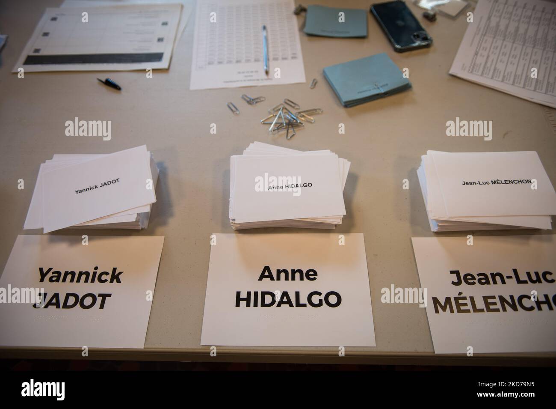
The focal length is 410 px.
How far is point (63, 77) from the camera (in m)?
0.714
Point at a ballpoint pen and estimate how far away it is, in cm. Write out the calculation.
Location: (265, 49)
Edge pixels: (264, 25), (267, 74)
Size in pixels = √((267 − 264)² + (74 − 25)²) = 49 px
Actual size ≈ 9.0 cm
Depth = focal length × actual size ÷ size in pixels = 410 × 9.0 ÷ 49 = 75.3 cm
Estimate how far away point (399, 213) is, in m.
0.556
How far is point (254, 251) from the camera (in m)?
0.527
